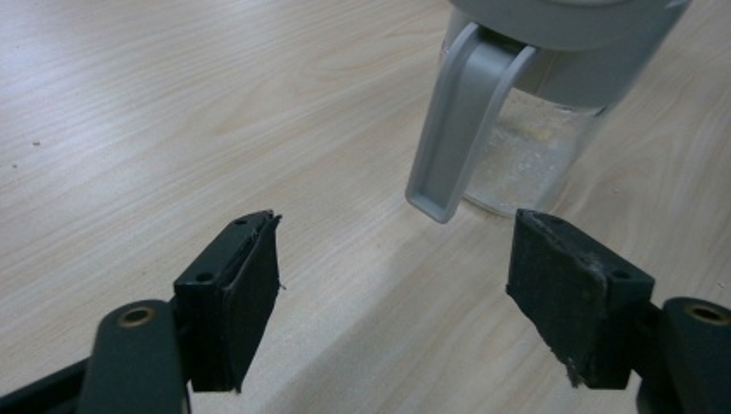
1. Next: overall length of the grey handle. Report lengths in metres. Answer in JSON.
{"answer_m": 0.07}
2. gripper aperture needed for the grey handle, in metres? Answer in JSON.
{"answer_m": 0.02}
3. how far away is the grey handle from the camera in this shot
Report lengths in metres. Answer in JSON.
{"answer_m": 0.12}
